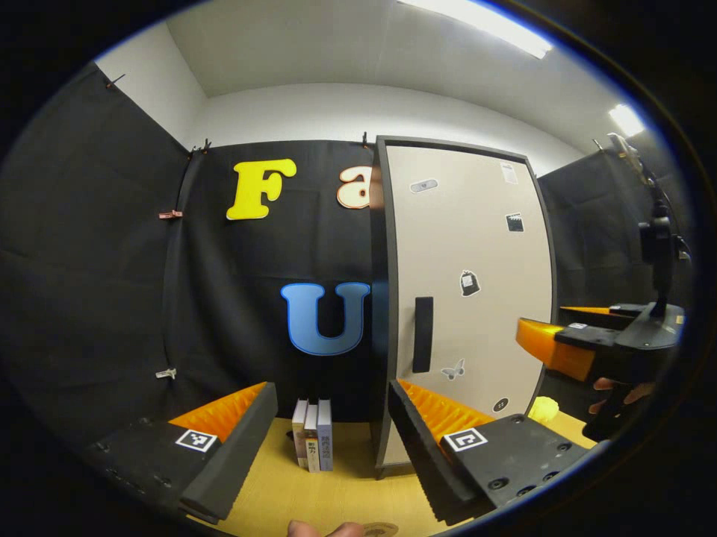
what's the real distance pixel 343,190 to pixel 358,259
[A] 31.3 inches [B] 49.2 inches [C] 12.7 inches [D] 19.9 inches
[C]

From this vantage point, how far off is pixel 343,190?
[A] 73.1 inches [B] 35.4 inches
[B]

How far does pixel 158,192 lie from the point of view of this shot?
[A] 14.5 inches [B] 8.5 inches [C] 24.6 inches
[C]

